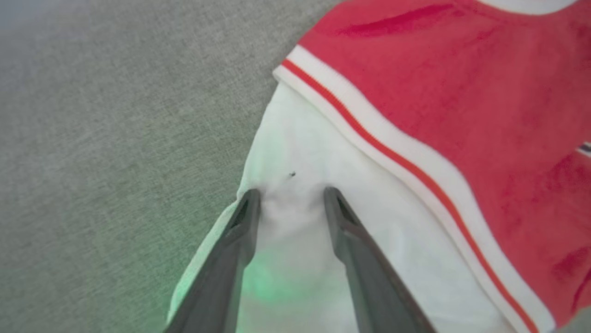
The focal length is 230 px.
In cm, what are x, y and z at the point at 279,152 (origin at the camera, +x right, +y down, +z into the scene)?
(-0.7, -0.4, 11.2)

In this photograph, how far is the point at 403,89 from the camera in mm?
115

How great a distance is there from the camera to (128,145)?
0.108 meters

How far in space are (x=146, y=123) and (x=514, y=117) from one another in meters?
0.190

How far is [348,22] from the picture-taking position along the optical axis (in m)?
0.118

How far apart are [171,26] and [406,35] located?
0.402ft

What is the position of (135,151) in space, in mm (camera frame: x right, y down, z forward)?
(-76, -4, 108)

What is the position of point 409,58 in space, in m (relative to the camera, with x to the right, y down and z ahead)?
(0.061, -0.053, 0.119)

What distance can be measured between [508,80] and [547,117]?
1.14 inches

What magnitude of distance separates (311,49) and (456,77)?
0.256 ft

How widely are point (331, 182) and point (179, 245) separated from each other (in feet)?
0.260

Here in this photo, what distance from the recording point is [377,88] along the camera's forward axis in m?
0.115

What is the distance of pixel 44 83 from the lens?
109 millimetres

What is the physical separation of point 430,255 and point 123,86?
0.565 ft

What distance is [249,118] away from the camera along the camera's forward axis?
0.111 metres

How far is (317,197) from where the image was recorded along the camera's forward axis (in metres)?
0.112

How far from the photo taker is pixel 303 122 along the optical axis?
4.51 inches

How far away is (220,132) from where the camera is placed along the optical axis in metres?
0.110
